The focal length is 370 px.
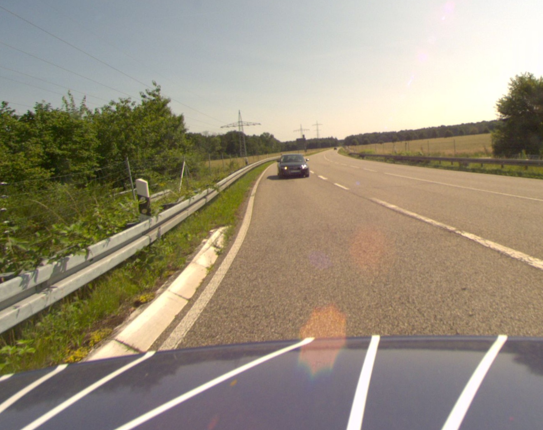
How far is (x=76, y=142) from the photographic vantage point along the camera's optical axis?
1458cm

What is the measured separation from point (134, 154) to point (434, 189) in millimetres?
15048

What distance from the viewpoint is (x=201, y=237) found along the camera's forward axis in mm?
7334

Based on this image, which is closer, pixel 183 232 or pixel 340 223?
pixel 183 232

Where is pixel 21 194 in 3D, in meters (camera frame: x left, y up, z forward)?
(6.22, 0.70, 12.07)

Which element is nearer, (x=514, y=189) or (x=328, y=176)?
(x=514, y=189)

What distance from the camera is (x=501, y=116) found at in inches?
1094

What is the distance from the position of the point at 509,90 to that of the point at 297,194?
25.0 metres

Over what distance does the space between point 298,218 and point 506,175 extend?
41.8 ft

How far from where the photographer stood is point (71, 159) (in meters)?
14.1

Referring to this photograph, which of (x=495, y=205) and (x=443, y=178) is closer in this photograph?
(x=495, y=205)

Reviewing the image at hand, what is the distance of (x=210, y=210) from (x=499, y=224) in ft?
24.6

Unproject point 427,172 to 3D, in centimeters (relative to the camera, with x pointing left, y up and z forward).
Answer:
(-1007, 256, 2282)

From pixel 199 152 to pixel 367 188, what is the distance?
13279 mm

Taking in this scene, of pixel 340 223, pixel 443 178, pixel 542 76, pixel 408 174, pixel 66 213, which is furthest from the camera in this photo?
pixel 542 76

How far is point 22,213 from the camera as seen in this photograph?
10.1 m

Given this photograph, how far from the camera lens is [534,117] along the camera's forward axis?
23721mm

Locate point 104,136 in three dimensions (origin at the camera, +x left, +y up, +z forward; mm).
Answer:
(7103, 3671, 19195)

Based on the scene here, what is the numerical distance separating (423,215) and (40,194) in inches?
471

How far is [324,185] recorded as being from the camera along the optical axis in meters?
17.8

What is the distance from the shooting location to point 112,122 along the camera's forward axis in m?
19.8

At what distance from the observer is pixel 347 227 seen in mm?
7990

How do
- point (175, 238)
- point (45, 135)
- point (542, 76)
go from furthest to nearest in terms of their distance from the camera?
point (542, 76) > point (45, 135) > point (175, 238)
